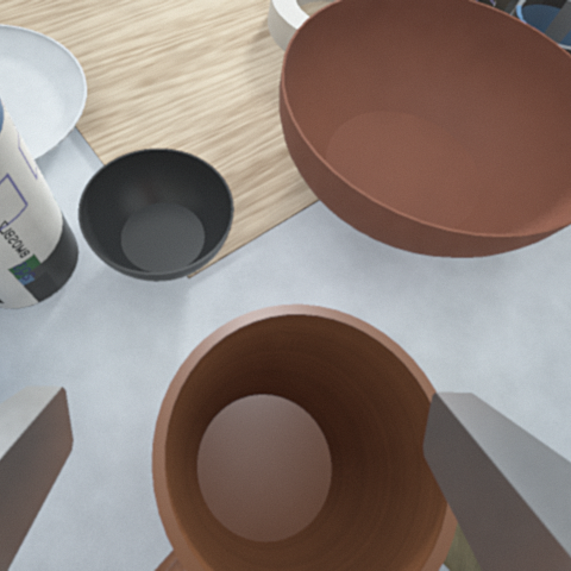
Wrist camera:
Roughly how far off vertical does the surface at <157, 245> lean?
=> 90 deg.
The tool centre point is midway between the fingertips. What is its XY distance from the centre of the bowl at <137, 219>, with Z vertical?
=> 134 millimeters.
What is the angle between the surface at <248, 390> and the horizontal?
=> 82 deg.
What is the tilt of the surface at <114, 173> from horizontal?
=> 77 deg.
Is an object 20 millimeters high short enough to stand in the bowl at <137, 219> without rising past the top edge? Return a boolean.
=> True
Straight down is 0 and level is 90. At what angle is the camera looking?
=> 27 deg.
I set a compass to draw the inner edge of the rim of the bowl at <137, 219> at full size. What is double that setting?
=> 83 millimeters.
